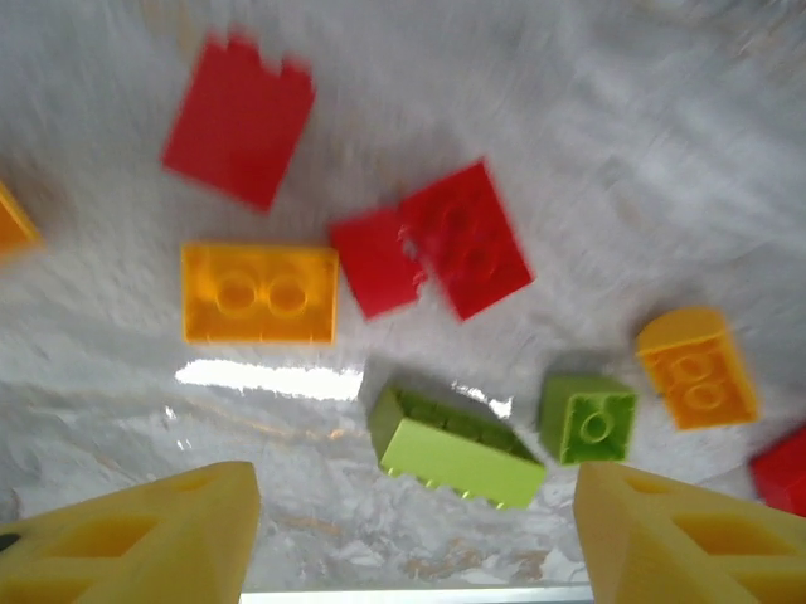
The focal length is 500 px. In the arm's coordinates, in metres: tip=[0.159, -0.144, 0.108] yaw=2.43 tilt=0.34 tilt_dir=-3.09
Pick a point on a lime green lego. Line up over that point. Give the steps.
Lime green lego: at (462, 452)
Going straight down, the gripper lands at: (349, 340)
Gap right in the picture ≈ 0.036 m
Gap up in the picture ≈ -0.035 m
Picture right, in the arm's axes = (cos(yaw), sin(yaw)) = (cos(2.43), sin(2.43)) = (-0.757, 0.653)
Picture up, in the arm's axes = (-sin(yaw), cos(yaw)) = (-0.653, -0.757)
Move = gap right · picture right + gap up · picture up = 0.036 · (-0.757, 0.653) + (-0.035) · (-0.653, -0.757) = (-0.004, 0.050) m
New position = tip + move = (0.159, -0.144) + (-0.004, 0.050) = (0.155, -0.094) m
Length of the move = √((-0.004)² + 0.050²) = 0.050 m
Lined up before the move (within 0.02 m)? 0.050 ≥ 0.02, so no
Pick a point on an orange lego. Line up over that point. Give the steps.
Orange lego: at (689, 355)
Going straight down, the gripper lands at: (349, 340)
Gap right in the picture ≈ 0.133 m
Gap up in the picture ≈ -0.008 m
Picture right, in the arm's axes = (cos(yaw), sin(yaw)) = (cos(2.43), sin(2.43)) = (-0.757, 0.653)
Picture up, in the arm's axes = (-sin(yaw), cos(yaw)) = (-0.653, -0.757)
Move = gap right · picture right + gap up · picture up = 0.133 · (-0.757, 0.653) + (-0.008) · (-0.653, -0.757) = (-0.095, 0.093) m
New position = tip + move = (0.159, -0.144) + (-0.095, 0.093) = (0.064, -0.051) m
Length of the move = √((-0.095)² + 0.093²) = 0.133 m
Lined up before the move (within 0.02 m)? 0.133 ≥ 0.02, so no
